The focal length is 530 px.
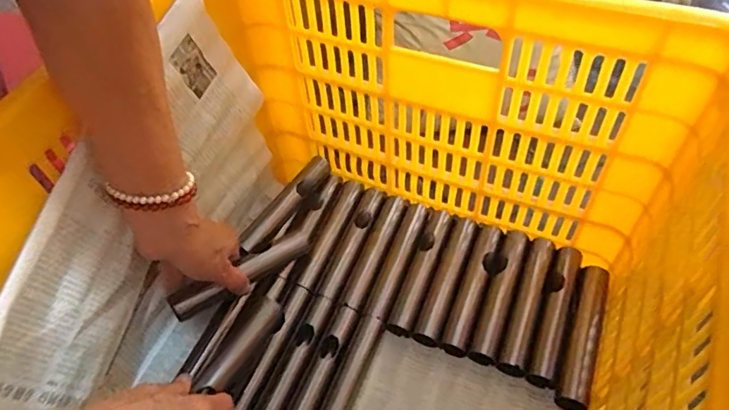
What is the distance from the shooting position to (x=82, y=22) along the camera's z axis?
0.283 m

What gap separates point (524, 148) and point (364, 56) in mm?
159

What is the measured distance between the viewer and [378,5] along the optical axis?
0.407 meters

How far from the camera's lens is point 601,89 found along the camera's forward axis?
0.383 m

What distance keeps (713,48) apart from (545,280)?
0.251m

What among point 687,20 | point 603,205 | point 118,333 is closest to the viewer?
point 687,20

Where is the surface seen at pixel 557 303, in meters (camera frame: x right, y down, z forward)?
(0.179, 0.092, 0.488)

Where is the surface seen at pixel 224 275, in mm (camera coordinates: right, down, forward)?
(-119, 60, 448)

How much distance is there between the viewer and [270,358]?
0.483 meters

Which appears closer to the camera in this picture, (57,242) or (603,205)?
(57,242)

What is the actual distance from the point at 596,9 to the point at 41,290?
412 mm

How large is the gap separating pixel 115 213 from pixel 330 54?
0.225 meters

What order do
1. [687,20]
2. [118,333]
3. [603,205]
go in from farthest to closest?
[603,205]
[118,333]
[687,20]

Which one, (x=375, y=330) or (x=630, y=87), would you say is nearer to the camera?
(x=630, y=87)

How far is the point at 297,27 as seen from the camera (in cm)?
46.7

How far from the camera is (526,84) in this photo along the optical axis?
1.338 ft

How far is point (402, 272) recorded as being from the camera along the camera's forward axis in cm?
52.7

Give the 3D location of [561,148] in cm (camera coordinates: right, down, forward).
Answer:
(16.3, -4.7, 43.6)

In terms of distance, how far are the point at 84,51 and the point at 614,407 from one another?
41.7 cm

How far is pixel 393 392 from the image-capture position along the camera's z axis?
0.473m

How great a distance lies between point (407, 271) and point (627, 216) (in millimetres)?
206

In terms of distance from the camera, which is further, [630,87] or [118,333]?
[118,333]

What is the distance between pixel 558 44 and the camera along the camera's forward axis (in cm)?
37.0
